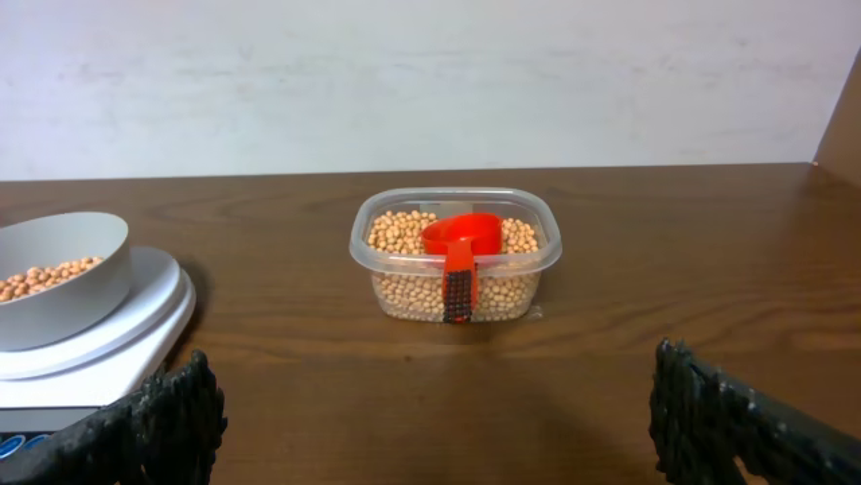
### Would the gripper still be short of the scale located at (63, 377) after advancing 200 mm in the direction it points? Reply YES or NO.
NO

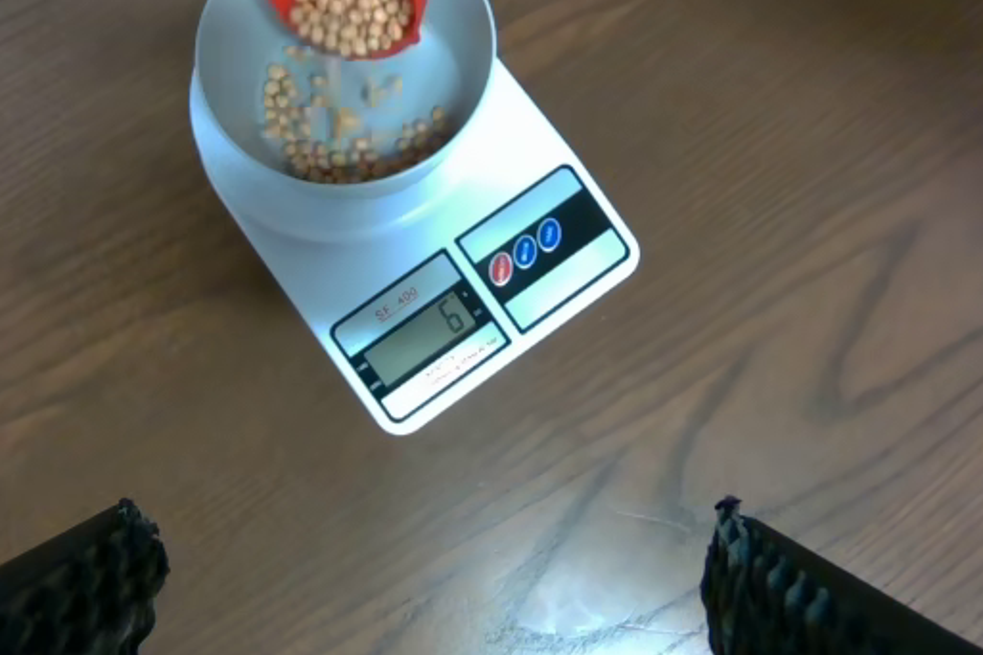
### Would the gripper still be short of the white kitchen scale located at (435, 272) after advancing 400 mm in the direction it points? Reply YES or NO.
NO

